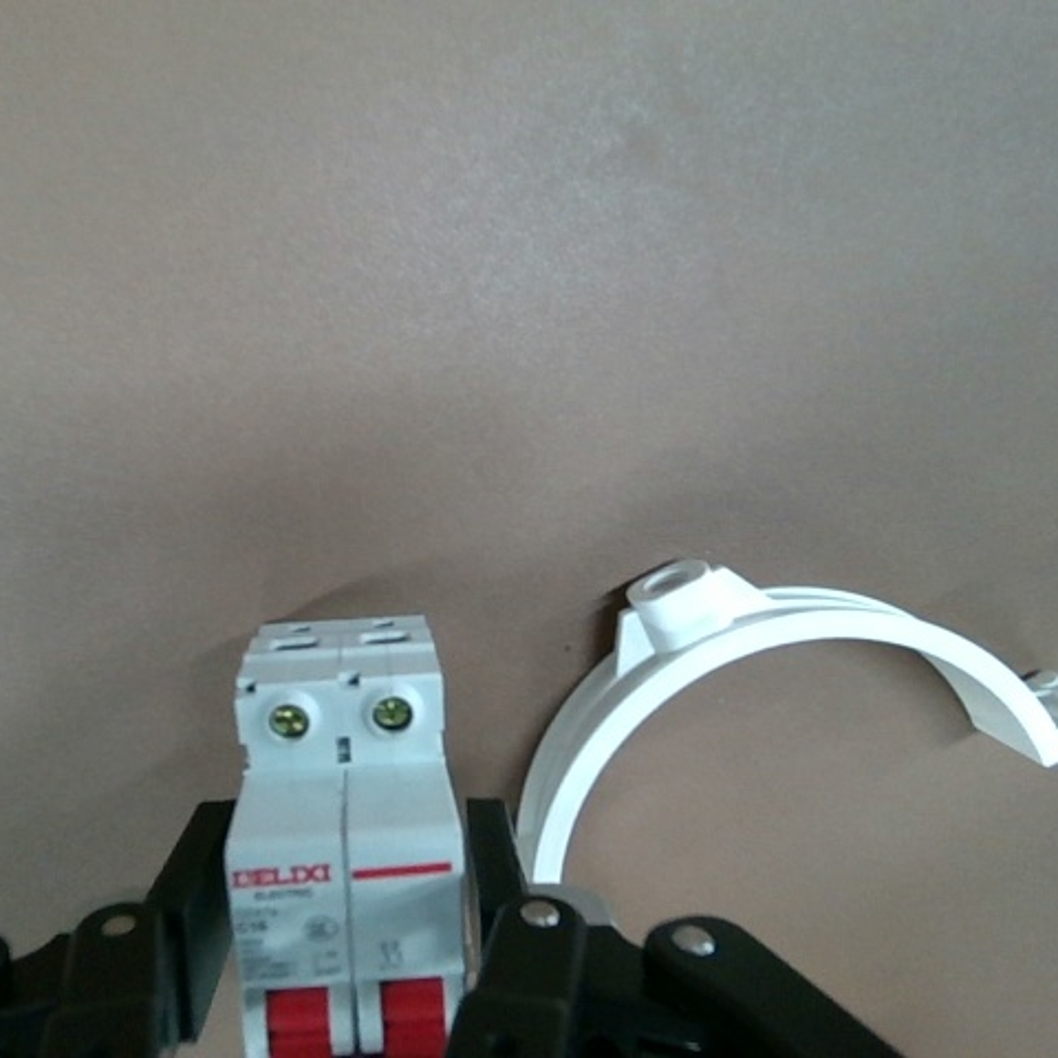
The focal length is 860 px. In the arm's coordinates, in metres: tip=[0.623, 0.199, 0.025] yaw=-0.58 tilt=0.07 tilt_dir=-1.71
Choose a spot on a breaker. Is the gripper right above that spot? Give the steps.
Breaker: pixel (344, 849)
Spot straight below the gripper: (350, 842)
Gap right in the image ≈ 0.000 m
Gap up in the image ≈ 0.017 m
Image right, in the arm's axes = (cos(yaw), sin(yaw)) = (cos(-0.58), sin(-0.58)) = (0.836, -0.548)
Image up, in the arm's axes = (-sin(yaw), cos(yaw)) = (0.548, 0.836)
Move = gap right × image right + gap up × image up = 0.000 × (0.836, -0.548) + 0.017 × (0.548, 0.836) = (0.009, 0.014) m
Target = tip + move = (0.623, 0.199) + (0.009, 0.014) = (0.632, 0.213) m
Length of the move = √(0.009² + 0.014²) = 0.017 m
Lined up (within 0.02 m)? 0.017 < 0.02, so yes
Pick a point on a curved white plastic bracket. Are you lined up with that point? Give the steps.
Curved white plastic bracket: pixel (697, 618)
Spot straight below the gripper: (350, 842)
Gap right in the image ≈ 0.070 m
Gap up in the image ≈ 0.039 m
Image right, in the arm's axes = (cos(yaw), sin(yaw)) = (cos(-0.58), sin(-0.58)) = (0.836, -0.548)
Image up, in the arm's axes = (-sin(yaw), cos(yaw)) = (0.548, 0.836)
Move = gap right × image right + gap up × image up = 0.070 × (0.836, -0.548) + 0.039 × (0.548, 0.836) = (0.080, -0.006) m
Target = tip + move = (0.623, 0.199) + (0.080, -0.006) = (0.703, 0.193) m
Length of the move = √(0.080² + (-0.006)²) = 0.080 m
Lined up (within 0.02 m)? 0.080 ≥ 0.02, so no
